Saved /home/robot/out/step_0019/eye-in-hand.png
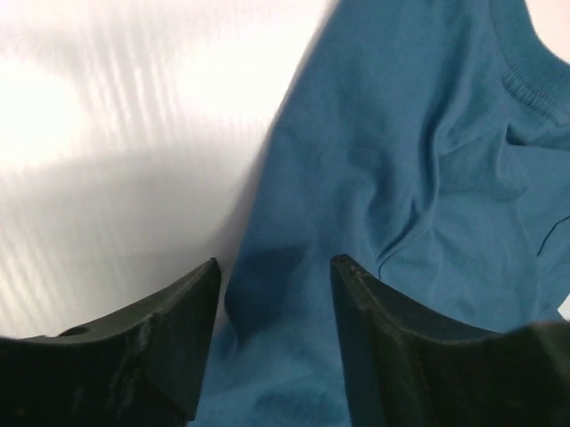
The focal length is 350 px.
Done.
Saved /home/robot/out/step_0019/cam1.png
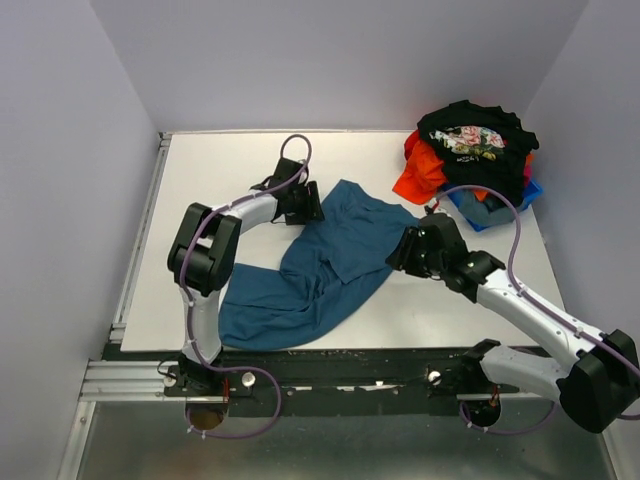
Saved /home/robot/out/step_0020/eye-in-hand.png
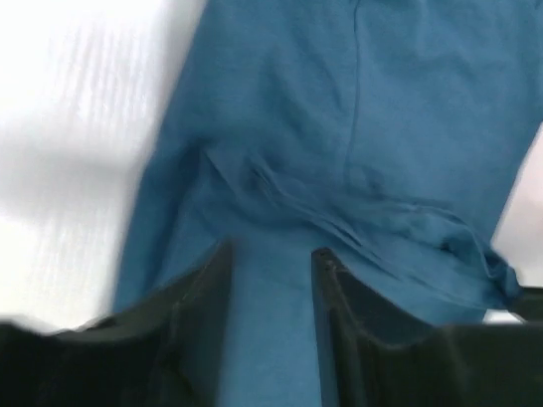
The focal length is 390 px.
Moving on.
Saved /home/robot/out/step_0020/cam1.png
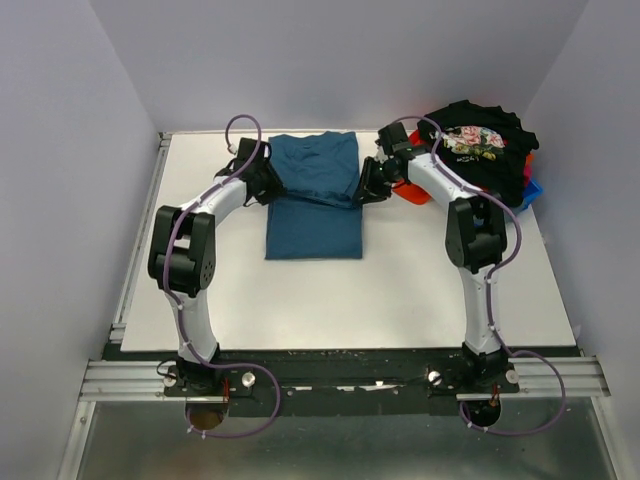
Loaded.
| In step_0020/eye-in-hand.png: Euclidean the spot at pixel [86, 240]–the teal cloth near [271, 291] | 9 cm |
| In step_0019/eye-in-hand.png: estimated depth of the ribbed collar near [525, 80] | 19 cm |
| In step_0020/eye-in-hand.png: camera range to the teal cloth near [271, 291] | 21 cm |
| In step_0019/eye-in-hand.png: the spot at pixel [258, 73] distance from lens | 13 cm |
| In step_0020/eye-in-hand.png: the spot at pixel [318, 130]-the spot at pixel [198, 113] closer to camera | the spot at pixel [198, 113] |
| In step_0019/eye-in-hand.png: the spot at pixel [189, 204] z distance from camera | 14 cm |
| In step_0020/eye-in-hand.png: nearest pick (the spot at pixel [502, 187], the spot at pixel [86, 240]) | the spot at pixel [86, 240] |
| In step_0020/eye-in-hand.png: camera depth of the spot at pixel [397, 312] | 8 cm |
